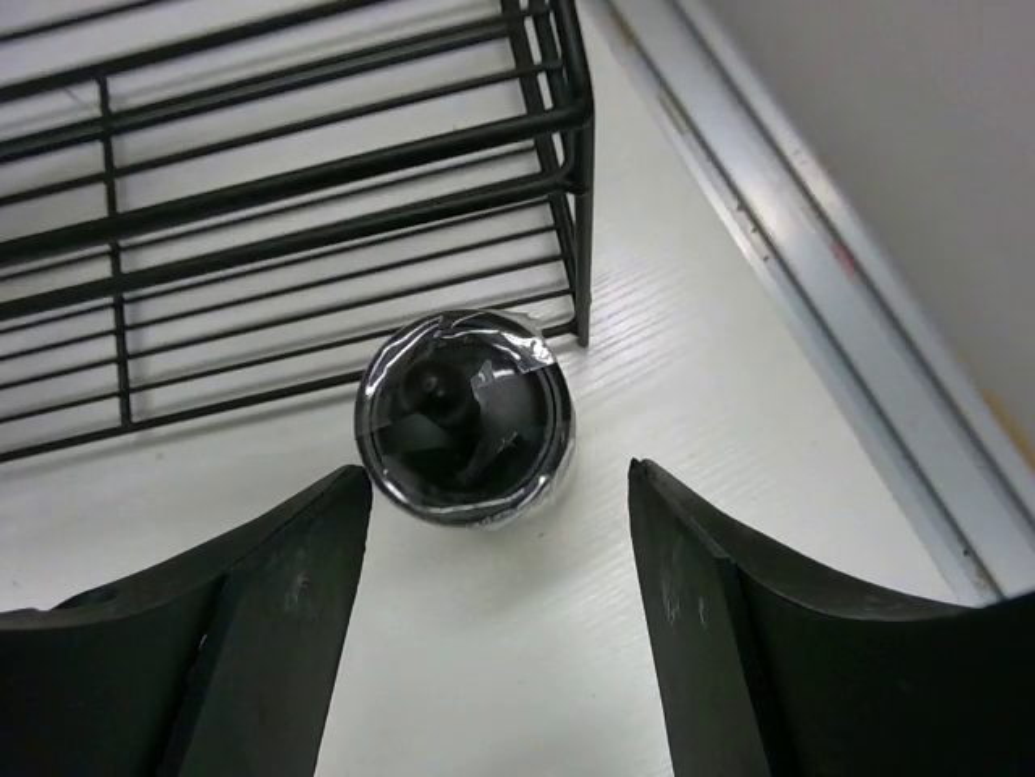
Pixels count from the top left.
Side to side, the width of the silver-lidded jar at 464,413 is about 6.1 centimetres.
